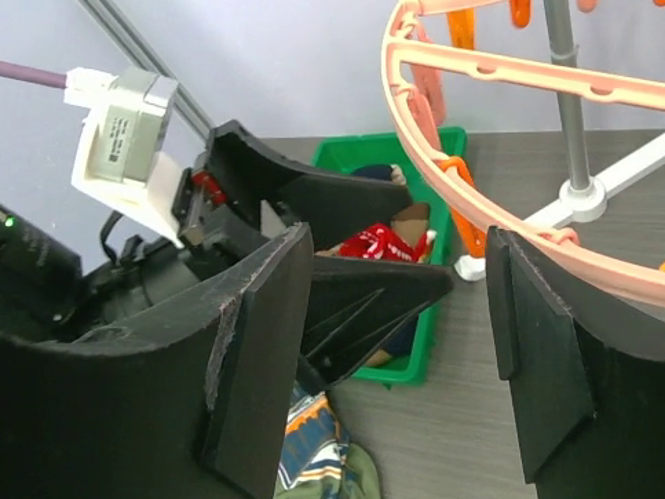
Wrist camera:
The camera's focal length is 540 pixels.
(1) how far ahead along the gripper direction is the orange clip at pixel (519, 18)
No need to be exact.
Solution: Approx. 24 centimetres.
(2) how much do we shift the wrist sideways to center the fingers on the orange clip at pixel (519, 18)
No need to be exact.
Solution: 8 centimetres right.
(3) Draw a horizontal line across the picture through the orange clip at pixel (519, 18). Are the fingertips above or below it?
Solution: Below.
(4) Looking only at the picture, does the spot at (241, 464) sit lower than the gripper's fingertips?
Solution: Yes.
